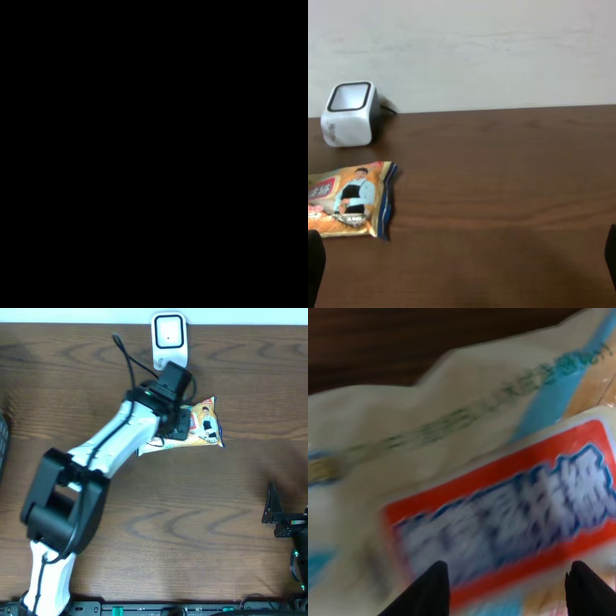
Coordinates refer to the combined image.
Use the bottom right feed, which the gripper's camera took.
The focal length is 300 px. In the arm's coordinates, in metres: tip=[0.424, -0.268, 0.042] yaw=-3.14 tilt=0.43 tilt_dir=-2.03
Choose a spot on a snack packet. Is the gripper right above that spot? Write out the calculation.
Snack packet: at (513, 491)
Where the gripper would land: (498, 568)
Error right in the image ≈ 0.006 m
Error up in the image ≈ 0.027 m
Image right, in the arm's axes = (cos(yaw), sin(yaw)) = (cos(-3.14), sin(-3.14)) = (-1.000, -0.002)
Image up, in the arm's axes = (-sin(yaw), cos(yaw)) = (0.002, -1.000)
Move = error right × image right + error up × image up = 0.006 × (-1.000, -0.002) + 0.027 × (0.002, -1.000) = (-0.006, -0.027) m
New position = tip + move = (0.424, -0.268) + (-0.006, -0.027) = (0.418, -0.295) m
Length of the move = √((-0.006)² + (-0.027)²) = 0.028 m
Lined up (within 0.02 m)? 0.028 ≥ 0.02, so no
